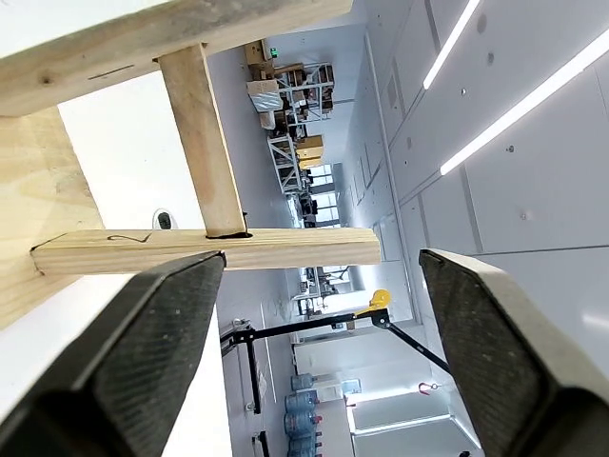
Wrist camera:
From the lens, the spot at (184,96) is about 14.5 cm away.
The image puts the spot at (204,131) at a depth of 15.0 cm.
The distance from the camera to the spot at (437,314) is 9.3 cm.
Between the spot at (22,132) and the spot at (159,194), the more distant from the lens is the spot at (159,194).
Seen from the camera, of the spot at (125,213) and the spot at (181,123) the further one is the spot at (125,213).
